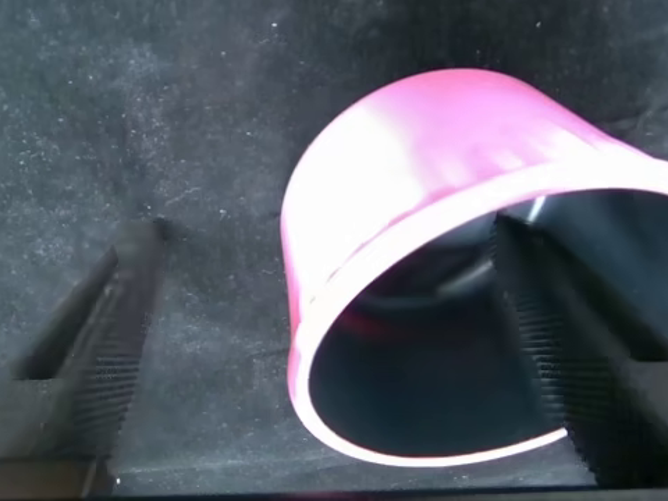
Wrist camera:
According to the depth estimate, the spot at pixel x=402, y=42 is 102 mm from the camera.
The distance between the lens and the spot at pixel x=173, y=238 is 123 mm.
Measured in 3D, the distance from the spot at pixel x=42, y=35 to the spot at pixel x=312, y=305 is 79 mm.
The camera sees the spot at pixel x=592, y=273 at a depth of 98 mm.
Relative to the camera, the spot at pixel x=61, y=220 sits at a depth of 113 mm.
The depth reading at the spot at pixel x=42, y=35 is 86 mm.
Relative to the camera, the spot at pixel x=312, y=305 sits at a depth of 75 mm.
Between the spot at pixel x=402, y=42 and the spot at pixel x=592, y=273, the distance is 64 mm.
